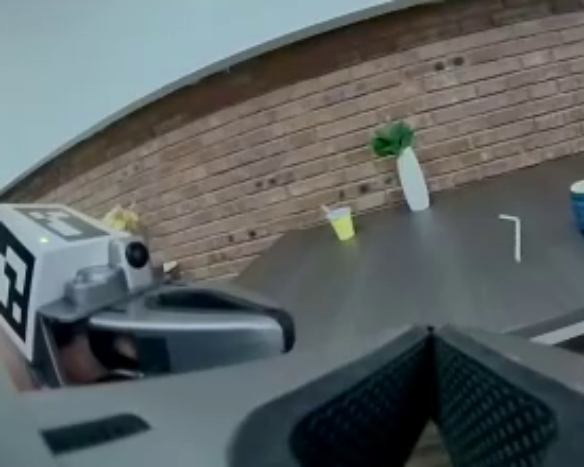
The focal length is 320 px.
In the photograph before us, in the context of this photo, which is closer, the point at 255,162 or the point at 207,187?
the point at 255,162

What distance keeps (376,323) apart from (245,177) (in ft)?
3.192

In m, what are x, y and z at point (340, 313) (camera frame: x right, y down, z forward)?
(0.083, 0.147, 0.602)

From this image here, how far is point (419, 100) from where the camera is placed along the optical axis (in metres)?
0.995

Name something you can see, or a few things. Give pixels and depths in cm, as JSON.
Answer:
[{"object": "straw", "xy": [517, 240], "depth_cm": 51.8}]

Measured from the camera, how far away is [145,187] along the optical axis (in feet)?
5.209

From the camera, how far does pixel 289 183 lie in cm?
128.8

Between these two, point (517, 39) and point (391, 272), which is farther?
point (517, 39)

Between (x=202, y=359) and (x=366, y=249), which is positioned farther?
(x=366, y=249)

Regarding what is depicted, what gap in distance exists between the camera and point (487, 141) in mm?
942

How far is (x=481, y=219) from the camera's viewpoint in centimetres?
69.1

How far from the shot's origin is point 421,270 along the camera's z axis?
0.605m

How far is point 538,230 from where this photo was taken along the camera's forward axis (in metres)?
0.512

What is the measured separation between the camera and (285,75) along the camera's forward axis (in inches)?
45.58

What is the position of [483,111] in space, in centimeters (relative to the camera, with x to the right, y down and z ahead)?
(63.9, -42.1, 91.5)

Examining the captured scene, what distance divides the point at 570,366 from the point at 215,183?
1.437 meters

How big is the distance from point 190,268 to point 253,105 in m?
0.814

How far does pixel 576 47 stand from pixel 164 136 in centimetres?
173.0
